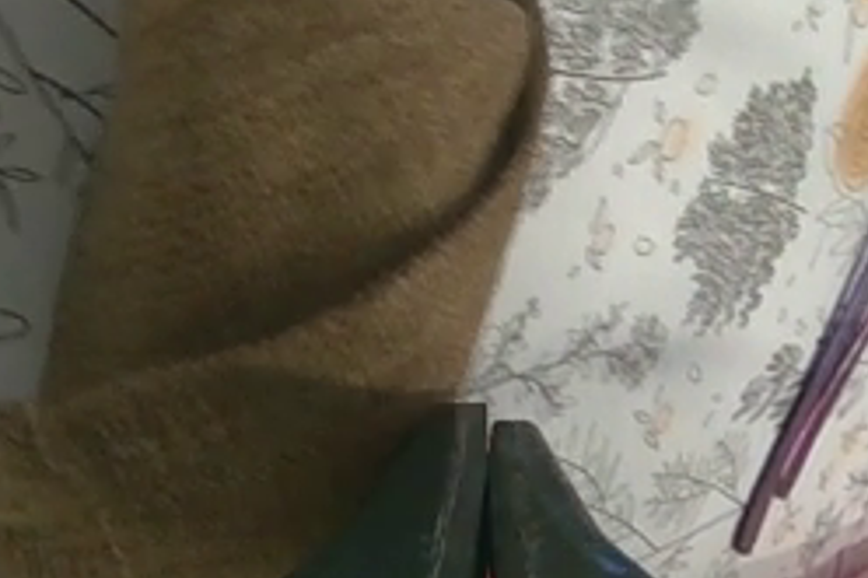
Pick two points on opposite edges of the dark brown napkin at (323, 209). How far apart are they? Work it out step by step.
Real size ≈ 4.2 cm
Edge pixels: (101, 150), (497, 255)
Size in pixels = √((497 - 101)² + (255 - 150)²) = 410 px
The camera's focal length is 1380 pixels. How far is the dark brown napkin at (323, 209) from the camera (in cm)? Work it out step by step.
Depth = focal length · real size / size in pixels = 1380 · 4.2 / 410 = 14.1 cm
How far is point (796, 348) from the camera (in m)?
0.362
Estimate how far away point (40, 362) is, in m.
0.172
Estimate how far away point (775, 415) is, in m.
0.367
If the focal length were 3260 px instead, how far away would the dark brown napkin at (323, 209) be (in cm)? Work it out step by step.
Depth = focal length · real size / size in pixels = 3260 · 4.2 / 410 = 33.4 cm
